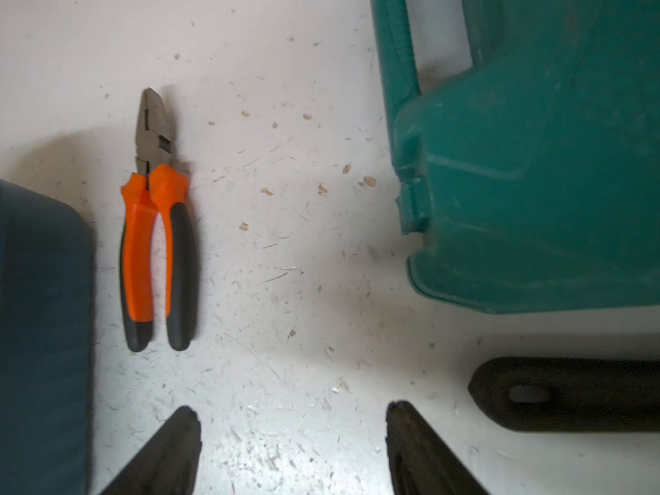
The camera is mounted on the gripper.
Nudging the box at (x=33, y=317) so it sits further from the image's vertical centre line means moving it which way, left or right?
left
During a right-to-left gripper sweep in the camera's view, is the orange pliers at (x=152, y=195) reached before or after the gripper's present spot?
after
